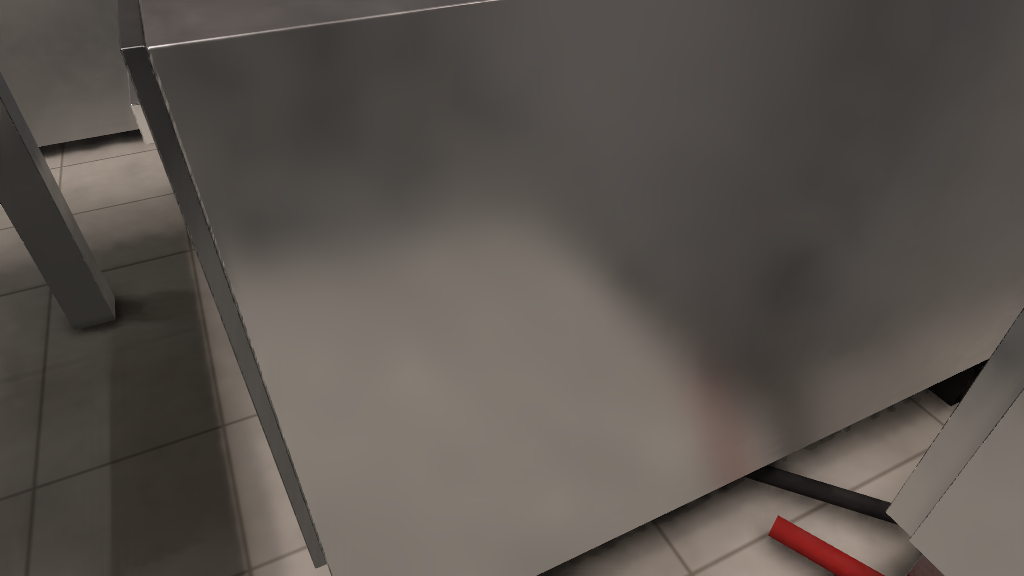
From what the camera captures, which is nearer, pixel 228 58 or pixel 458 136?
pixel 228 58

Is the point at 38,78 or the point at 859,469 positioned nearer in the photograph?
the point at 859,469

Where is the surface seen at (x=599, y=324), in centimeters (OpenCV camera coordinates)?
(8.1, 3.4, 60.2)

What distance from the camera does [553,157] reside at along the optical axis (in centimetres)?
46.4

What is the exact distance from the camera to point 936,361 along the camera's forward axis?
1060 millimetres

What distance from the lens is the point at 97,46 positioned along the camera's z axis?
1.829 m

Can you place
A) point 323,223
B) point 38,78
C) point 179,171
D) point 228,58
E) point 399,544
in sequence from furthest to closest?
point 38,78 > point 399,544 > point 179,171 > point 323,223 > point 228,58

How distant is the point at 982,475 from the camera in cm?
68.2

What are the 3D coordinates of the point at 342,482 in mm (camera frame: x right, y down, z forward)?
(-148, 170, 571)

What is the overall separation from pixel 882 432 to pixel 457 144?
1.110 m

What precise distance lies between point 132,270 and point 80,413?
44.0 centimetres

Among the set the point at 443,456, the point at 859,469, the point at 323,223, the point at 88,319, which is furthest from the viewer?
the point at 88,319

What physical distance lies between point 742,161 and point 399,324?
31.9 centimetres

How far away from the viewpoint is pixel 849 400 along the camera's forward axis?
99.0 cm

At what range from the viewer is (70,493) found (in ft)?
3.566

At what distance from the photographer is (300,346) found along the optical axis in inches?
18.19

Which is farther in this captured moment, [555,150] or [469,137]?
[555,150]

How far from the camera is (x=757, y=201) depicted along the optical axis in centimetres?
59.9

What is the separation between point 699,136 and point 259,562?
2.949 ft

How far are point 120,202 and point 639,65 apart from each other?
1757 millimetres

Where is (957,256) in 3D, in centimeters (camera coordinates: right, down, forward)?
(58.7, -4.2, 86.0)

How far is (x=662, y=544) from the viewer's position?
1024mm

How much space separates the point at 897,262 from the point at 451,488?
1.952ft
